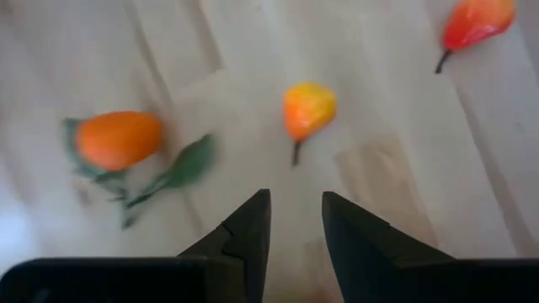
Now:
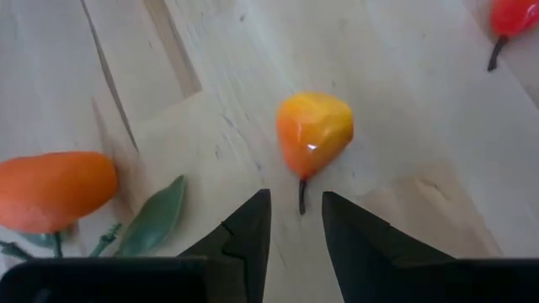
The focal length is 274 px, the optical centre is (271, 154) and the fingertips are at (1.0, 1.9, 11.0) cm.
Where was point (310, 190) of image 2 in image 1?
[302, 150]
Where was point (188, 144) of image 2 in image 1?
[214, 109]
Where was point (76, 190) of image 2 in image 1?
[136, 143]
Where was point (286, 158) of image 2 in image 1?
[287, 128]
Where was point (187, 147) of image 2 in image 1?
[213, 111]
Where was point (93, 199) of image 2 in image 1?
[150, 148]
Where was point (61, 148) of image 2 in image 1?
[114, 105]
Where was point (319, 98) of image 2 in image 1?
[314, 90]
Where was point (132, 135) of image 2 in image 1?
[170, 99]
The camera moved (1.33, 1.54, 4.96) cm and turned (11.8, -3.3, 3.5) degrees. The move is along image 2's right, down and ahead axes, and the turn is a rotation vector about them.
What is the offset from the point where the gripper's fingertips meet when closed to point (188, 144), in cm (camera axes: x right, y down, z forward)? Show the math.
In image 1: (214, 109)
Lens distortion: small
Without the rotation = (214, 109) rotated by (-11.8, 3.3, -3.5) degrees = (230, 169)
Parallax in x = 230 - 188 = 42 px
Pixels from centre = 230 - 271 = -41 px
Depth = (focal length · move right - pixels from centre · move ahead) / parallax = (274 · 1.33 - (-41) · 4.96) / 42 = (364.42 - (-203.36)) / 42 = 567.78 / 42 = 13.5 cm
Right of the camera = (x - centre x) · depth / focal length = (188 - 271) · 13.5 / 274 = -4.1 cm
Down from the camera = (y - centre y) · depth / focal length = (144 - 154) · 13.5 / 274 = -0.5 cm
From the fingertips = (right, down, depth) - fingertips = (-4.1, -0.5, 13.5) - (1.0, 1.9, 11.0) = (-5.1, -2.4, 2.5) cm
Between the fingers? no
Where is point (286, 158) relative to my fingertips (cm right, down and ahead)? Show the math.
In image 1: (287, 128)
Lens distortion: small
Without the rotation = (287, 128) rotated by (-11.8, 3.3, -3.5) degrees = (303, 183)
Parallax in y = 183 - 158 = 25 px
Pixels from centre = 183 - 154 = 29 px
Depth = (focal length · move down - pixels from centre · move ahead) / parallax = (274 · 1.54 - 29 · 4.96) / 25 = (421.96 - 143.84) / 25 = 278.12 / 25 = 11.1 cm
Right of the camera = (x - centre x) · depth / focal length = (286 - 271) · 11.1 / 274 = 0.6 cm
Down from the camera = (y - centre y) · depth / focal length = (158 - 154) · 11.1 / 274 = 0.2 cm
From the fingertips = (right, down, depth) - fingertips = (0.6, 0.2, 11.1) - (1.0, 1.9, 11.0) = (-0.4, -1.7, 0.1) cm
Between the fingers? maybe
